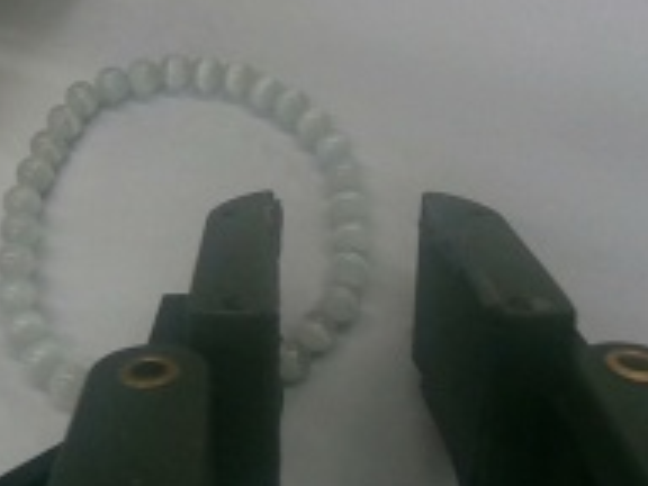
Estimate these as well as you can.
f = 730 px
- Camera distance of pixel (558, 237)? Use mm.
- 118 mm
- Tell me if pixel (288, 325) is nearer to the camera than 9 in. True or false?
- true
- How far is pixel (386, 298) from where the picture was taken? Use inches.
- 4.4 in
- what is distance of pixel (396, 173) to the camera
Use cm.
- 12.3 cm
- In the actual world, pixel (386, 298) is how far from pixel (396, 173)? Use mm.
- 23 mm
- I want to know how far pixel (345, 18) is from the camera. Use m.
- 0.140 m
